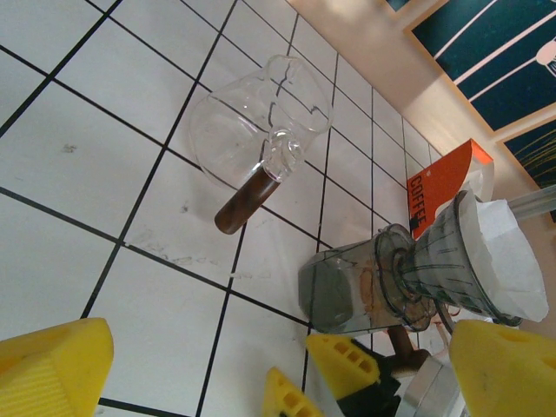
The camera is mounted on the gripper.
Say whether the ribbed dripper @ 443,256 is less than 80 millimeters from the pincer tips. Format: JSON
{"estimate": false}
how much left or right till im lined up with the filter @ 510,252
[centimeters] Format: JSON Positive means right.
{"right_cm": 17.6}
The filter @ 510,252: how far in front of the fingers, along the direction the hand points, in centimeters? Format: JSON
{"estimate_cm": 15.1}
